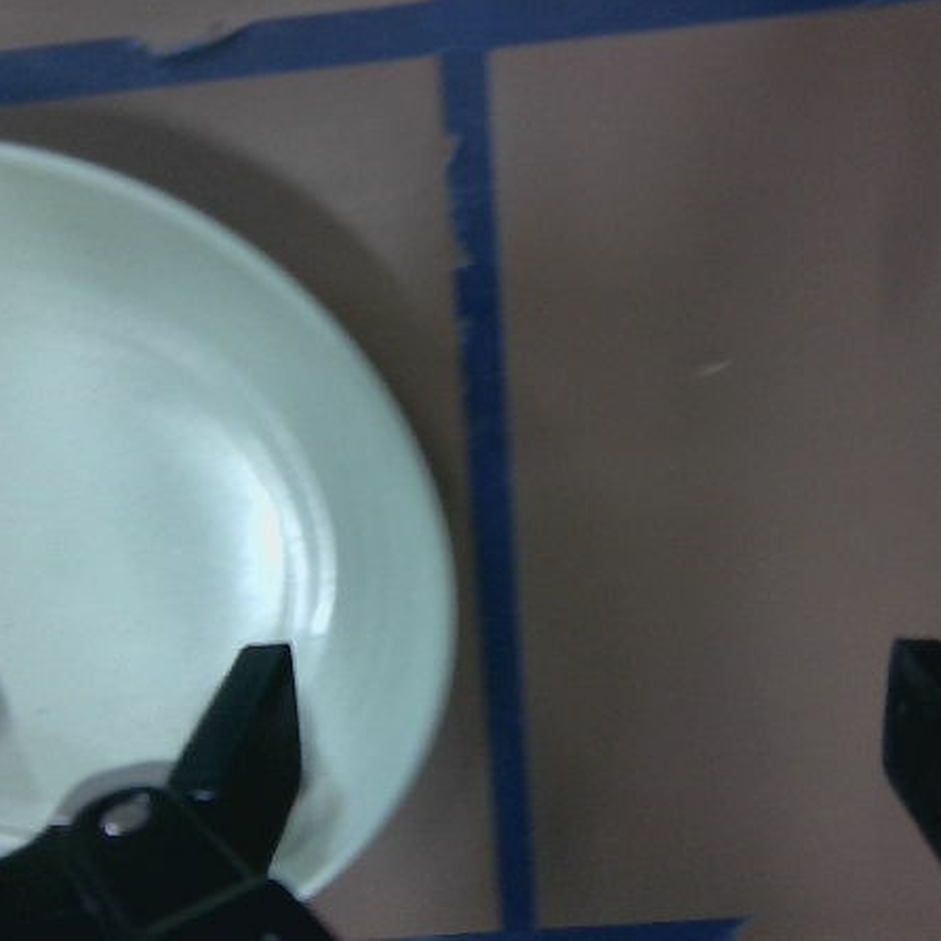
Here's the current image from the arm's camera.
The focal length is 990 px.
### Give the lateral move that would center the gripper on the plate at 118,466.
left: 10.2 cm

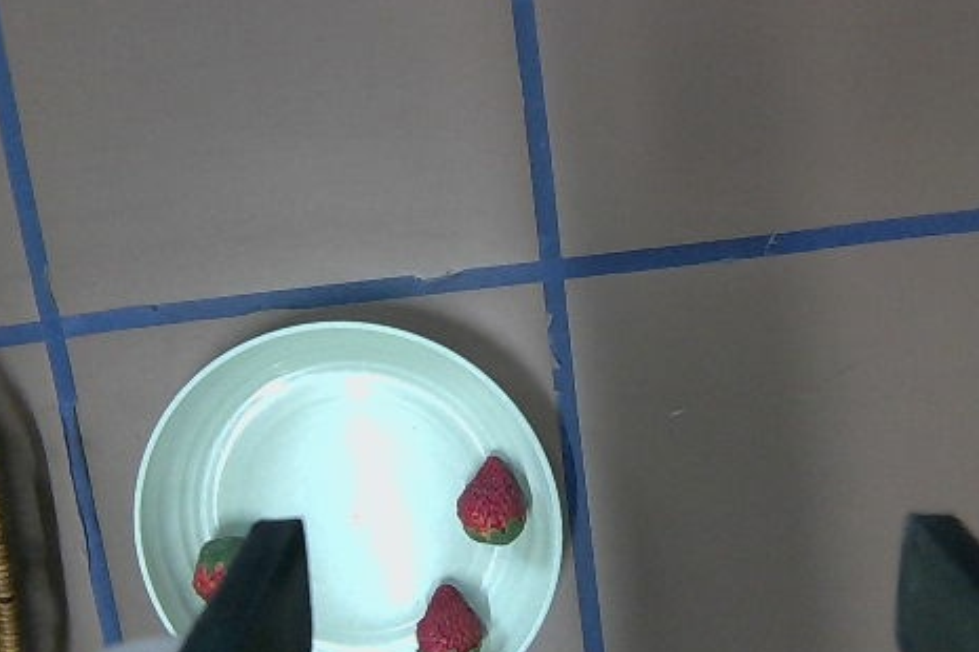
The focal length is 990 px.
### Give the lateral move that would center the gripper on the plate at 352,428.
left: 10.1 cm

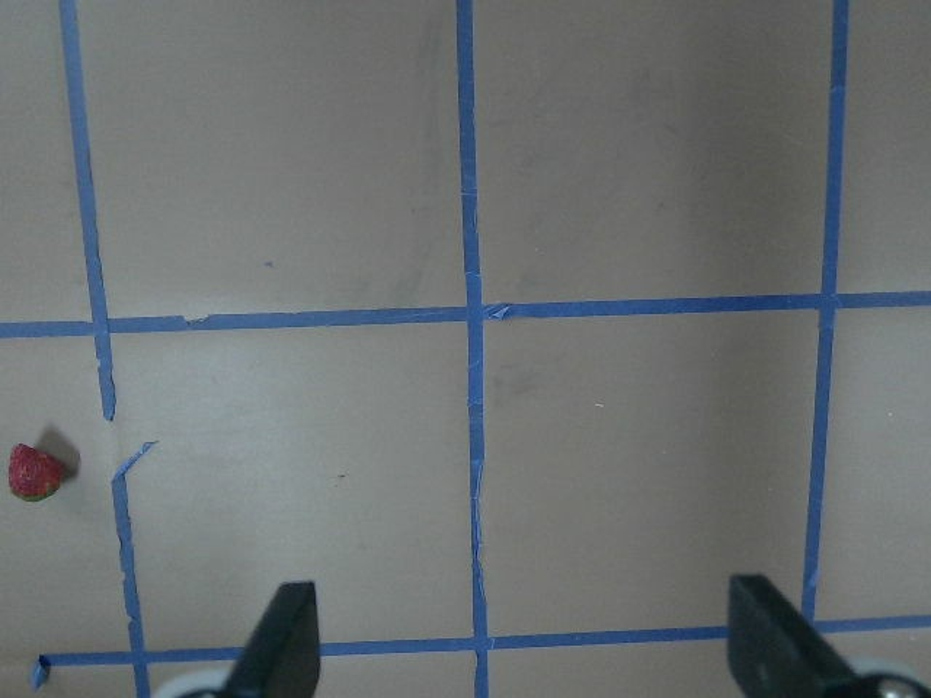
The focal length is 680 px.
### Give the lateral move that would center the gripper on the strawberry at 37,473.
left: 28.7 cm

